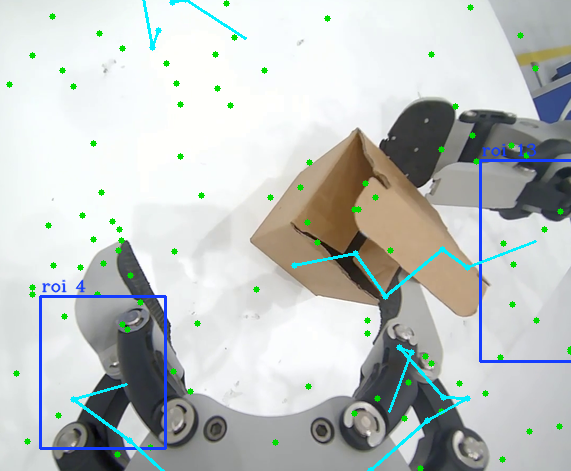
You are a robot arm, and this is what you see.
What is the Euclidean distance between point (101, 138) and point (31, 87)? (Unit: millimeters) About 58 millimetres.
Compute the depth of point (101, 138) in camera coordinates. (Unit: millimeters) 172 millimetres or so.
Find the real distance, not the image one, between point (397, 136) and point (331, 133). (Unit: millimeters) Straight line: 95 millimetres.
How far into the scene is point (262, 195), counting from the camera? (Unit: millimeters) About 218 millimetres.
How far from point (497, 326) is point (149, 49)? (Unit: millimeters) Close to 497 millimetres.
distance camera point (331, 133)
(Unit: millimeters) Its depth is about 257 millimetres.
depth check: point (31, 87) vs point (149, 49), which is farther It's point (149, 49).
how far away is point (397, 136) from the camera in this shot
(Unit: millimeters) 173 millimetres, roughly.
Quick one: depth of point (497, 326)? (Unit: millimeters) 337 millimetres from the camera.
